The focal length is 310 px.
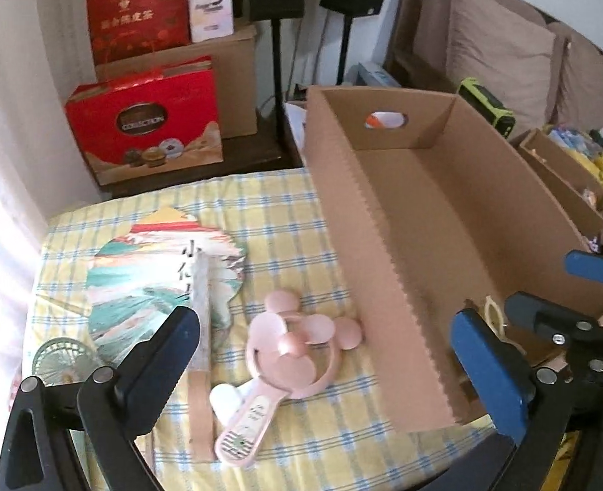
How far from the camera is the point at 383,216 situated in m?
0.226

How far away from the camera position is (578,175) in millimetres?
689

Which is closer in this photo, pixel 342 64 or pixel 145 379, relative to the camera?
pixel 145 379

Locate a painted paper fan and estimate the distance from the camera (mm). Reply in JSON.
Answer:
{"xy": [154, 270], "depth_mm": 312}

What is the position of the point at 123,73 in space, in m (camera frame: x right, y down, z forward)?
(-0.387, -0.350, 0.496)

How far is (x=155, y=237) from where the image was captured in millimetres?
337

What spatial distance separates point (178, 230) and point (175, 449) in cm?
24.0

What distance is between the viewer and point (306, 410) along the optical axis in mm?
242

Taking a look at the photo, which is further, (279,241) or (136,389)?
(279,241)

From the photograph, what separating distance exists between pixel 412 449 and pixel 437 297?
164 millimetres

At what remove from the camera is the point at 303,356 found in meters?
0.242

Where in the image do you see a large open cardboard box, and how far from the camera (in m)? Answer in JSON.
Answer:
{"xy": [357, 225], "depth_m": 0.260}

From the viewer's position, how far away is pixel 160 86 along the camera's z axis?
48.3cm

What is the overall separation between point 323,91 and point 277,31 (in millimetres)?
519

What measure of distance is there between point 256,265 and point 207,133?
0.412 meters

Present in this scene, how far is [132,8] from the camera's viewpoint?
0.407 metres

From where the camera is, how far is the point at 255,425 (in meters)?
0.216

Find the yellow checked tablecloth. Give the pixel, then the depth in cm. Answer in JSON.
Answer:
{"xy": [278, 210], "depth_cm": 37.3}

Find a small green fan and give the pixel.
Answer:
[62, 360]

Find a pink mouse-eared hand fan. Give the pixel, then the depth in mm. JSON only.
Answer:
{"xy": [288, 350], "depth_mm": 242}

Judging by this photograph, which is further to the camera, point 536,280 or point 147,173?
point 147,173

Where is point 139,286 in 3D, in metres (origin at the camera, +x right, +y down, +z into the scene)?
(-0.176, 0.047, 0.300)
